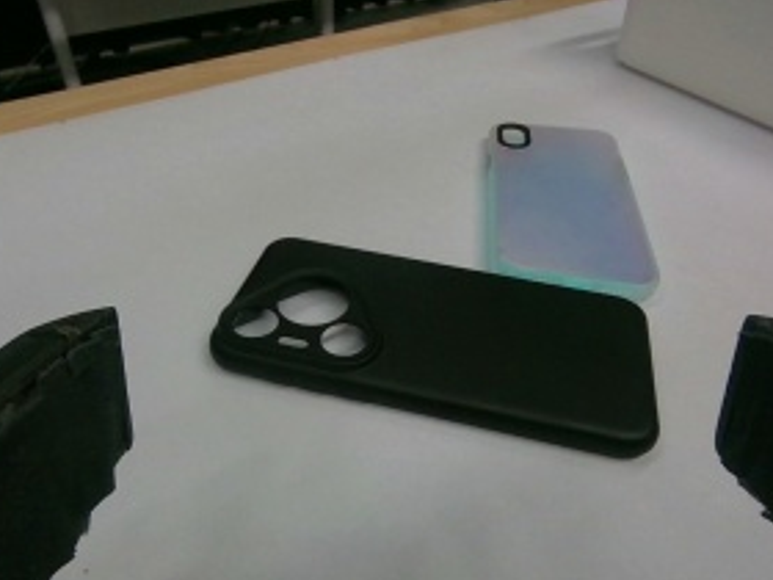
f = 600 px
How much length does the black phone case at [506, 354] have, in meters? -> 0.162
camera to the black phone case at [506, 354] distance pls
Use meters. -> 0.225
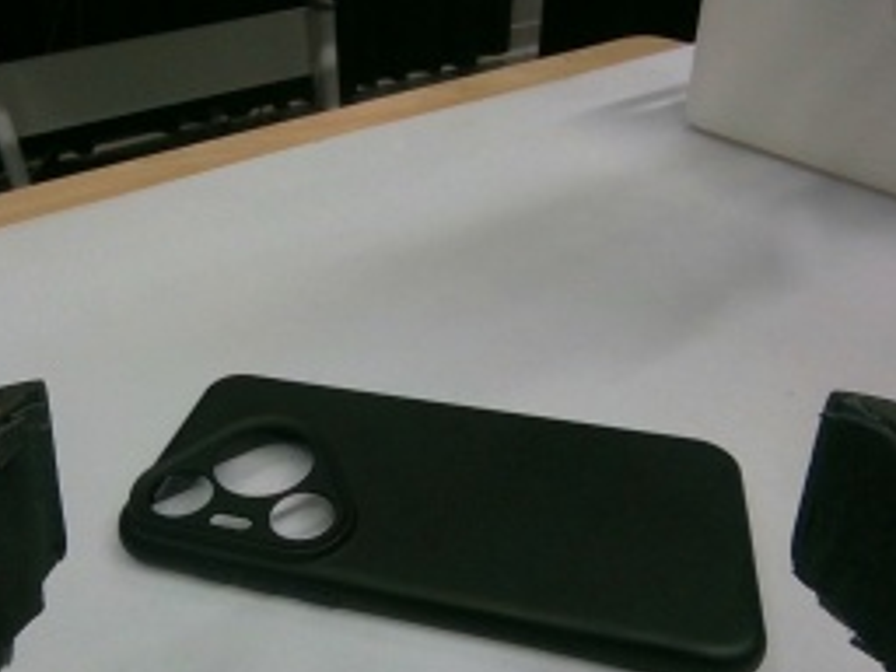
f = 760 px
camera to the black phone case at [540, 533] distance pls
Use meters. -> 0.198
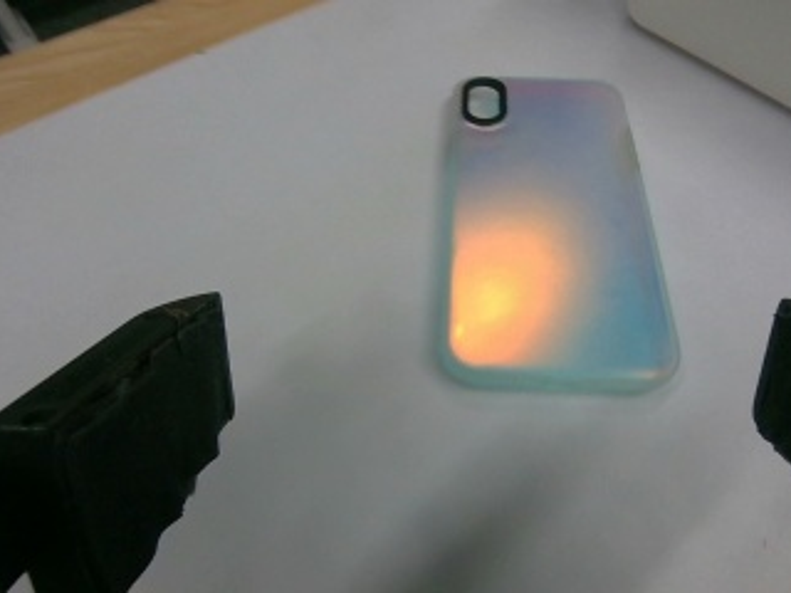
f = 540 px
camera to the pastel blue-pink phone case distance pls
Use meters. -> 0.182
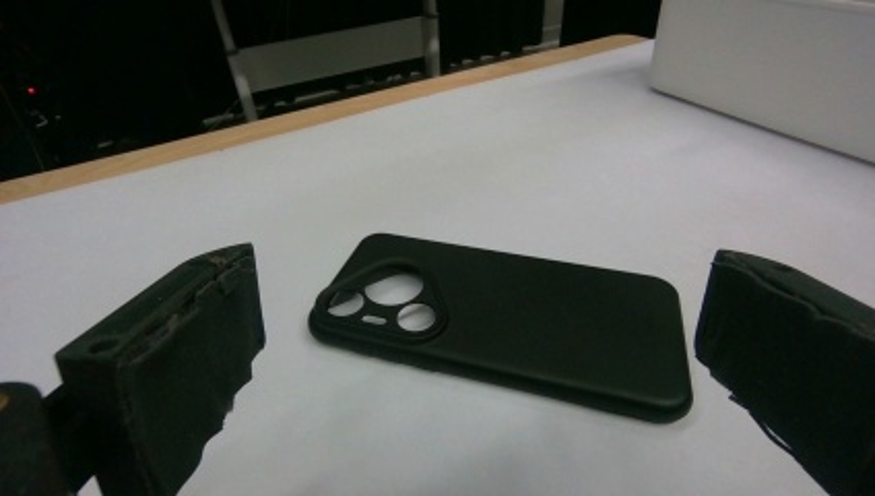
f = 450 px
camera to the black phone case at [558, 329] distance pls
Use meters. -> 0.196
